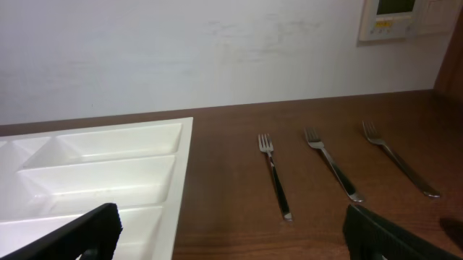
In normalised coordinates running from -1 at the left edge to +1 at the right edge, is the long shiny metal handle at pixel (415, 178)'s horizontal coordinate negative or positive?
positive
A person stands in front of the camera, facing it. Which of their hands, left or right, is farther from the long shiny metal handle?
right
